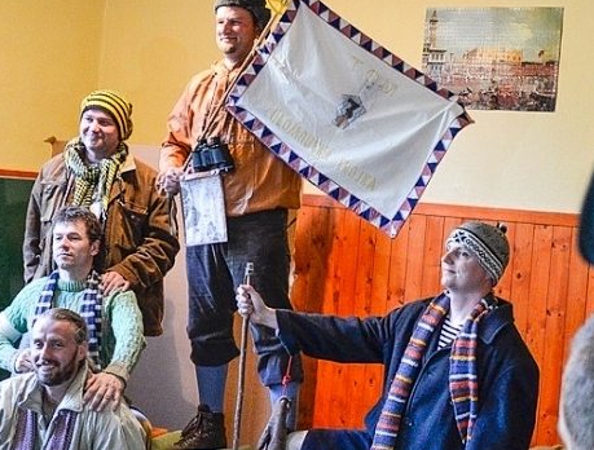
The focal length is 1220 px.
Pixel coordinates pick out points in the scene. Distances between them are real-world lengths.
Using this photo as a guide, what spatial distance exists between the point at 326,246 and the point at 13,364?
0.81 meters

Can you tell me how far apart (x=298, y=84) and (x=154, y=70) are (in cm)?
52

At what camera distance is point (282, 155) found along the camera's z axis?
8.82ft

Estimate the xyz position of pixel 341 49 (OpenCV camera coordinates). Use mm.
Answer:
(94, -378, 2628)

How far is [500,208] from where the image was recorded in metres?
2.77

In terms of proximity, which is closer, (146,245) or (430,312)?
(430,312)

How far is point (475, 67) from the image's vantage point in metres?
2.69

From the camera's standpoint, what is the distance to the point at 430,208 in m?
2.85

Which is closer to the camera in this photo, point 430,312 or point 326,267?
point 430,312

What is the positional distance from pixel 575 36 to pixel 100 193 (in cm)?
118

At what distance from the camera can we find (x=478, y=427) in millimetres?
2325

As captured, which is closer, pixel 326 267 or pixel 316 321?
pixel 316 321

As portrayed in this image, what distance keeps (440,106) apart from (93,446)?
103cm

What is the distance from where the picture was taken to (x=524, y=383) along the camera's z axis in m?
2.32

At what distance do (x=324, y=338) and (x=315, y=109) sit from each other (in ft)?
1.67

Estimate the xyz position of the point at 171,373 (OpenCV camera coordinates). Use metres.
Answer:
(-0.30, 0.36, 2.93)

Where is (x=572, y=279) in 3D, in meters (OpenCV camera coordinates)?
(0.60, 0.12, 2.69)

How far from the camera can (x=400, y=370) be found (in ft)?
7.87

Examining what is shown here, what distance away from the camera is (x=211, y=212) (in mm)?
2806

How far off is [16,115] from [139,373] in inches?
30.6

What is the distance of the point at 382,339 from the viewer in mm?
2446
